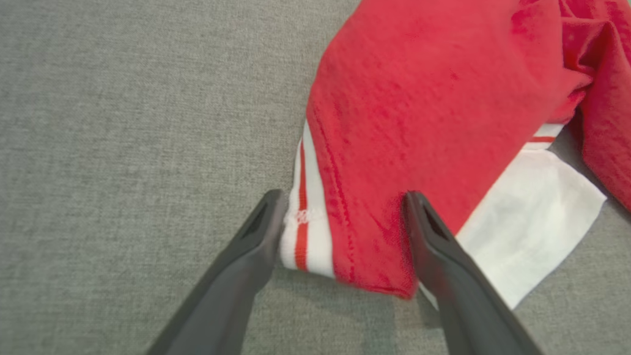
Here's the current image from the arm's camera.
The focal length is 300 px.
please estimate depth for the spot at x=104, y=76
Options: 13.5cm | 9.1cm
13.5cm
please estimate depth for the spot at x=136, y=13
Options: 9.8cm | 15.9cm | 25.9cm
15.9cm
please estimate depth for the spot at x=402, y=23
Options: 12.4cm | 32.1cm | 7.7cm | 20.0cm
12.4cm
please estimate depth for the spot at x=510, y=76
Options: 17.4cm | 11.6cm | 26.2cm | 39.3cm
11.6cm
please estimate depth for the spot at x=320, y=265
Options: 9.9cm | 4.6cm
9.9cm
